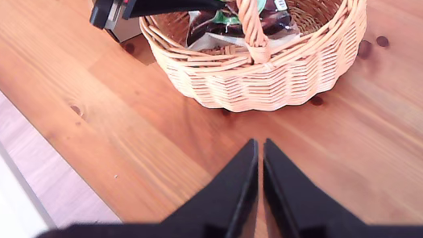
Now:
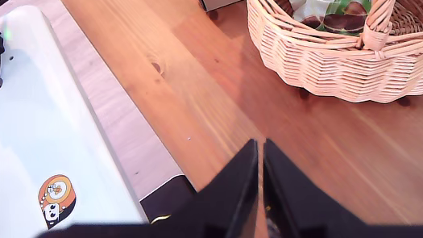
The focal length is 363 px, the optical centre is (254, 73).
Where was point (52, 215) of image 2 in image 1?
out of view
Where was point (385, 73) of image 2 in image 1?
[285, 79]
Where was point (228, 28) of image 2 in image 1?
[146, 58]
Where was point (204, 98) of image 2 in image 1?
[127, 132]
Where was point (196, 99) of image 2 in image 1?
[119, 135]
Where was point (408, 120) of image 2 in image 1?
[323, 118]
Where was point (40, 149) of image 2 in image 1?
out of view
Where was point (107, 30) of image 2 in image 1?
[21, 80]
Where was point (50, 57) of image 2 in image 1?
out of view
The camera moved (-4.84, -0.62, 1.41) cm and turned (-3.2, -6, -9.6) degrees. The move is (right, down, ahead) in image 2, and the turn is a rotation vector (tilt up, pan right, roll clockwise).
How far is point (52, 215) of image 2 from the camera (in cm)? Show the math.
Same point in image 1: out of view, so can't triangulate
Depth by eye ≈ 36.4 cm
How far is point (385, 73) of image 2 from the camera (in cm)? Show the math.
Same point in image 1: (285, 79)
Lens distortion: small
Corrected for the turn = (285, 79) rotated by (3.2, 6, 9.6) degrees = (324, 67)
Disparity in x = 324 - 385 = -61 px
Pixels from centre = 324 - 254 = 70 px
Depth = (focal length * move right - pixels from centre * move ahead) / disparity = (363 * (-4.84) - 70 * 1.41) / (-61) = (-1756.92 - 98.7) / (-61) = -1855.62 / (-61) = 30.4 cm
